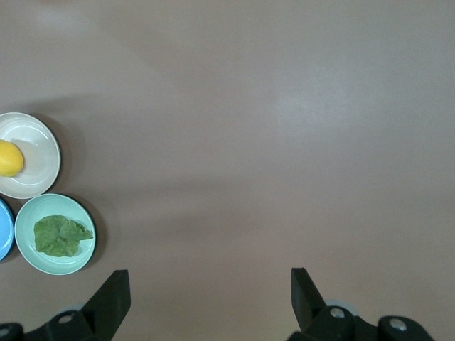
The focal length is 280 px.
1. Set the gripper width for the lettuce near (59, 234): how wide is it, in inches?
It measures about 3.8 in.
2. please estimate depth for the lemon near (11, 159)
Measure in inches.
The camera is 23.2 in from the lemon near (11, 159).
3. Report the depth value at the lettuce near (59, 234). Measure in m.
0.638 m.
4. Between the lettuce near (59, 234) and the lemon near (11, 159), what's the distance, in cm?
About 19.5 cm, straight-line.
